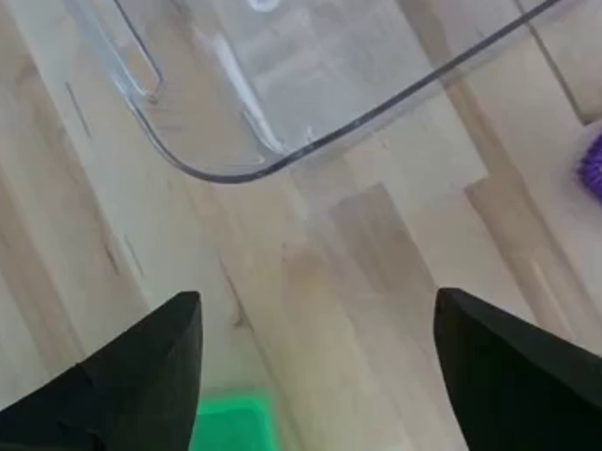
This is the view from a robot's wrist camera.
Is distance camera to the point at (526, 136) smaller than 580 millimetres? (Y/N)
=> Y
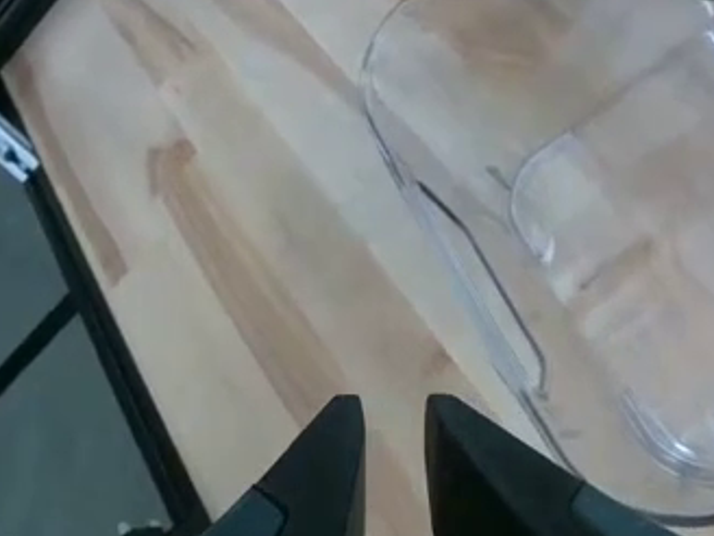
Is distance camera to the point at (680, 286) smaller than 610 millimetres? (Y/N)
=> Y
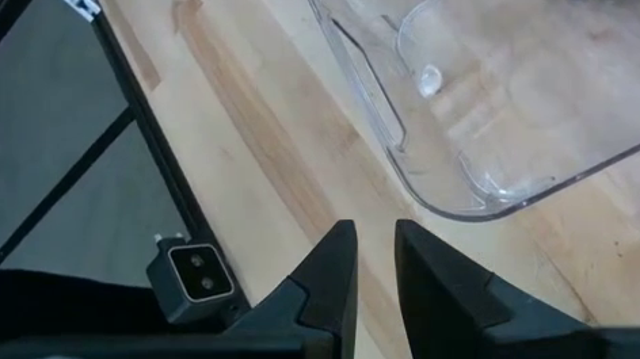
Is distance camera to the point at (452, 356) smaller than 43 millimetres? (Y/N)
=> N
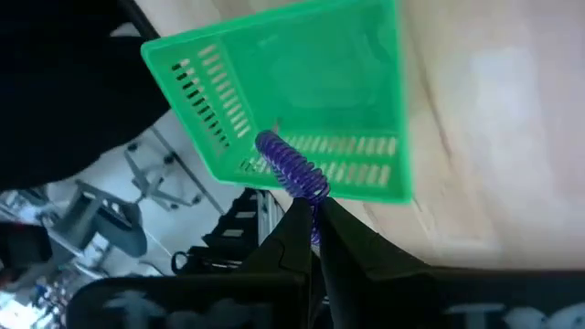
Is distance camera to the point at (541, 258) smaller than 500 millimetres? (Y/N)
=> Y
